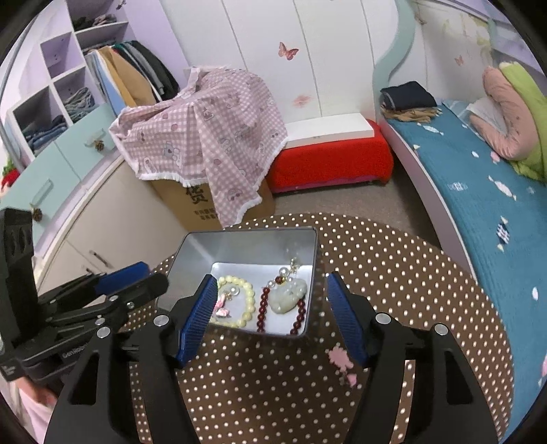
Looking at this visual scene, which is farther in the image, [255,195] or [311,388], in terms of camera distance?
[255,195]

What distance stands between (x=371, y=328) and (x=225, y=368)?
0.574 feet

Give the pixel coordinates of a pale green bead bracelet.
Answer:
(239, 302)

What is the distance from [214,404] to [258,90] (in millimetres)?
1261

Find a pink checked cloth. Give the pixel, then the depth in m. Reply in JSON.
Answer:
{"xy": [205, 137], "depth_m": 0.662}

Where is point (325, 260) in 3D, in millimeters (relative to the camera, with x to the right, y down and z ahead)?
(63, 38, 232)

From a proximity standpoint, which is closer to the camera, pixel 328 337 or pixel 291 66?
pixel 328 337

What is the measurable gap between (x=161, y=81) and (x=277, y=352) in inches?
55.88

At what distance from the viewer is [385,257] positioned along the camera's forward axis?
0.685 feet

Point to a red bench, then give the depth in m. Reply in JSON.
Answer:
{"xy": [328, 161], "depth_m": 1.134}

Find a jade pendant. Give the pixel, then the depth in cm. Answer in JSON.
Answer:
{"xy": [287, 294], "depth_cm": 20.9}

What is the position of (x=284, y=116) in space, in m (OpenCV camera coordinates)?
(0.101, -0.754, 1.303)

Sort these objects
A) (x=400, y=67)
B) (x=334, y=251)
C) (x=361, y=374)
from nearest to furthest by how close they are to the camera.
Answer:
(x=361, y=374)
(x=334, y=251)
(x=400, y=67)

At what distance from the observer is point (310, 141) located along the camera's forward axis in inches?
43.92

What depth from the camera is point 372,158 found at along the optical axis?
3.542ft

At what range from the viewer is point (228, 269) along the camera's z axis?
0.26m

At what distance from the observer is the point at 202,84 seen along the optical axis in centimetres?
101.3

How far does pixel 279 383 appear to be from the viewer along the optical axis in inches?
6.21

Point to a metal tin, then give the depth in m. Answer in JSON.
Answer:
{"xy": [246, 246], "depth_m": 0.224}

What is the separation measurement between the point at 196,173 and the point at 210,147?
12.7 centimetres

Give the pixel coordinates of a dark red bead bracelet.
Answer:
[297, 318]

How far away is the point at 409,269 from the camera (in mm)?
190

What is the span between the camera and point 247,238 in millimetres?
212
